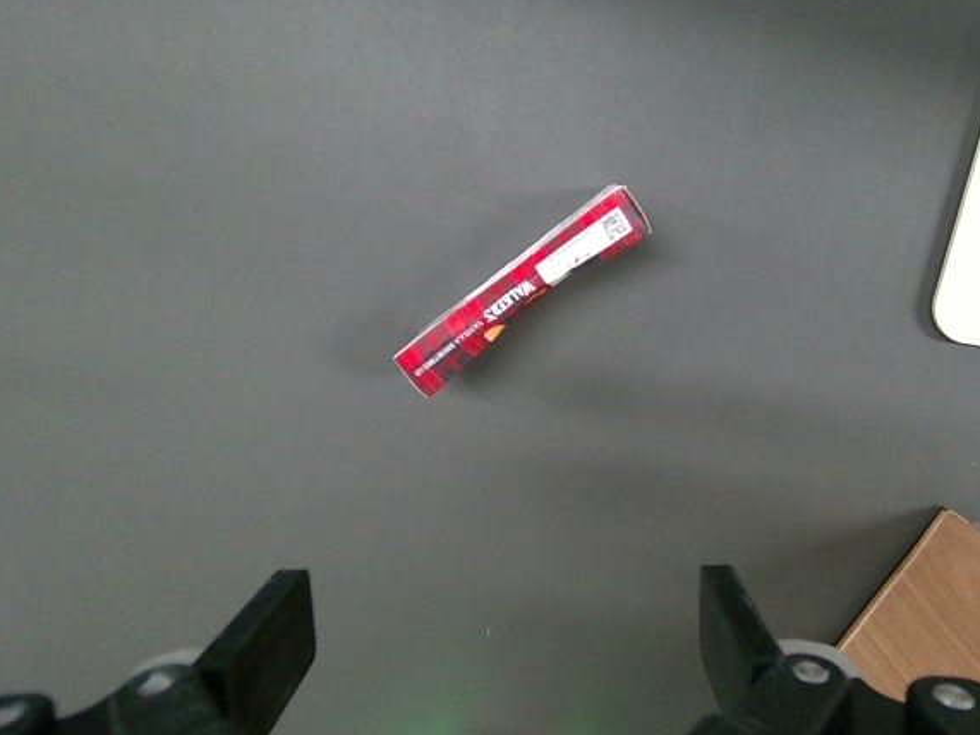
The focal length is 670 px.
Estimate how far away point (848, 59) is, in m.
0.533
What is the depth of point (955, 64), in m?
0.532
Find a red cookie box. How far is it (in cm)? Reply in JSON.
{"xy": [520, 296], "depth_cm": 47.7}
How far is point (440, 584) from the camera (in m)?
0.655
